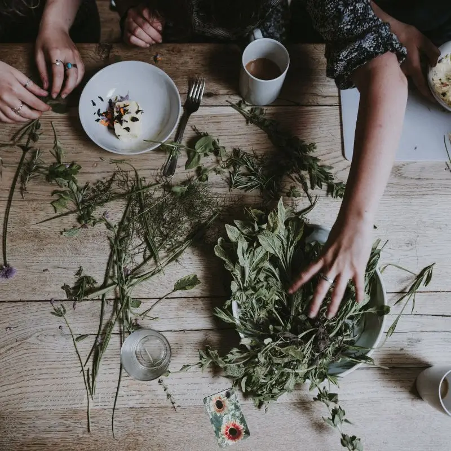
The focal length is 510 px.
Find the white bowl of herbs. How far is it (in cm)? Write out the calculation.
Position in the image: (284, 314)
Endpoints: (249, 211), (322, 380)
Size in pixels = √((322 - 249)² + (380 - 211)²) = 184 px
Physical size ≈ 30.9 cm
Distance from the camera = focal length · physical size / size in pixels = 510 · 30.9 / 184 = 85.6 cm
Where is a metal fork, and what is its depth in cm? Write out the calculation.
Position in the image: (183, 122)
Endpoints: (165, 176), (201, 78)
Size in pixels = √((201 - 165)² + (176 - 78)²) = 104 px
Physical size ≈ 19.8 cm
Distance from the camera = focal length · physical size / size in pixels = 510 · 19.8 / 104 = 97.1 cm
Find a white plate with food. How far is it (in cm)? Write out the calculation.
Position in the image: (130, 107)
Endpoints: (79, 116), (180, 98)
Size in pixels = √((180 - 79)² + (116 - 98)²) = 103 px
Physical size ≈ 19.2 cm
Distance from the camera = focal length · physical size / size in pixels = 510 · 19.2 / 103 = 95.1 cm
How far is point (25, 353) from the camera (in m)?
0.911
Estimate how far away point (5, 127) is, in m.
0.973
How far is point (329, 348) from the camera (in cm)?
83.7
